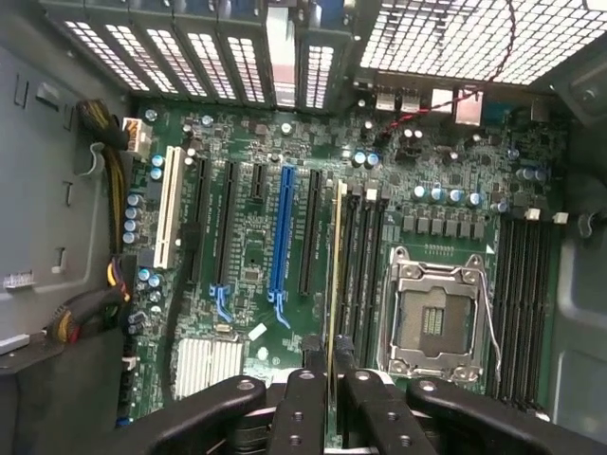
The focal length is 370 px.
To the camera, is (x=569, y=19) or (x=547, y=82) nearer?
(x=569, y=19)

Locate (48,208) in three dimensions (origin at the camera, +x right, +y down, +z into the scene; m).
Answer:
(-0.138, -0.013, 0.201)

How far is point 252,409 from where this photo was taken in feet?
0.31

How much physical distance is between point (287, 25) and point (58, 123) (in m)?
0.14

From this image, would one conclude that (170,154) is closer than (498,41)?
No

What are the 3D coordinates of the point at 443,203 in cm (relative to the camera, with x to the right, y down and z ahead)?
(10.5, -2.1, 27.8)

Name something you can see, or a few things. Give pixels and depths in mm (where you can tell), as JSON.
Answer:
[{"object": "ram", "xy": [334, 274]}, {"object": "socket", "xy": [436, 318], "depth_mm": 273}]

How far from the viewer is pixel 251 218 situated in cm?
27.6

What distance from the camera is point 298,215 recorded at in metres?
0.28

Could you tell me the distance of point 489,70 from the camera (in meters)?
0.23

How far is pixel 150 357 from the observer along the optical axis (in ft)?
0.89

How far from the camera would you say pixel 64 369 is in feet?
0.61

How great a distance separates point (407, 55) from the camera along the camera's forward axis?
22.1 cm

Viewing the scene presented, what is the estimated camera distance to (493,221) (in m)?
0.28

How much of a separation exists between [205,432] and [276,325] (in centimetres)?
18.7

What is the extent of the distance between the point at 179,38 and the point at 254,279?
0.16 meters

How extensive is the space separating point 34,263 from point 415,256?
0.785 ft

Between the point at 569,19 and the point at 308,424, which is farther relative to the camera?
the point at 569,19
